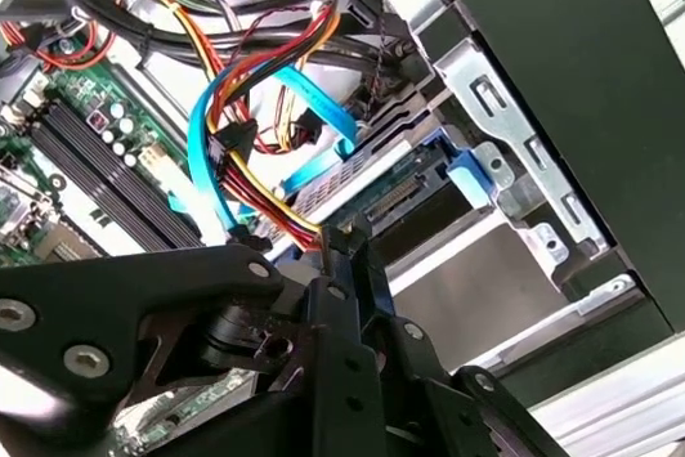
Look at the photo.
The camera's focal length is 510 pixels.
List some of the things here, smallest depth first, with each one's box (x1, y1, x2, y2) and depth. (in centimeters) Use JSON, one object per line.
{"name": "blue flat cable", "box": [187, 68, 237, 230], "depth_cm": 15.0}
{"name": "blue flat cable", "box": [281, 139, 352, 196], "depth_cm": 23.3}
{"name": "black RAM module", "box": [27, 99, 201, 251], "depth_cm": 30.7}

